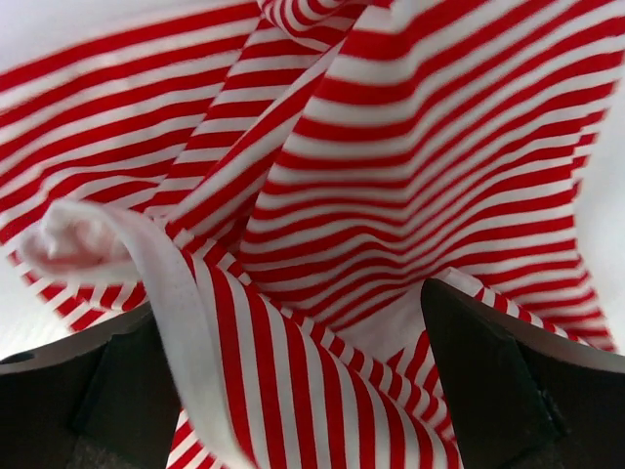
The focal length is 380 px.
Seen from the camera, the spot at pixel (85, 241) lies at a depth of 124 millimeters.
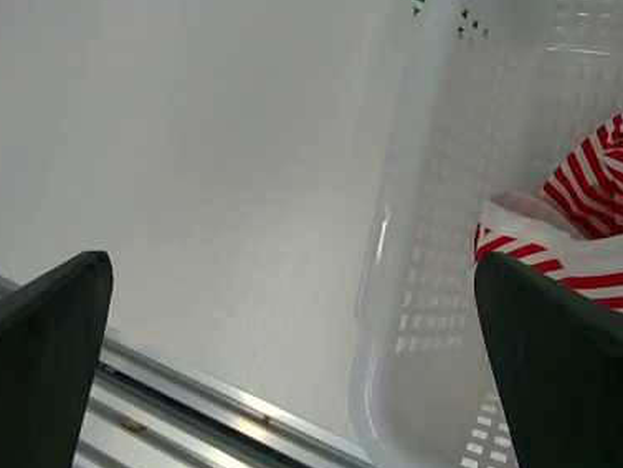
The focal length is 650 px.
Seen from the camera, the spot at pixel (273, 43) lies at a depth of 426 millimeters.
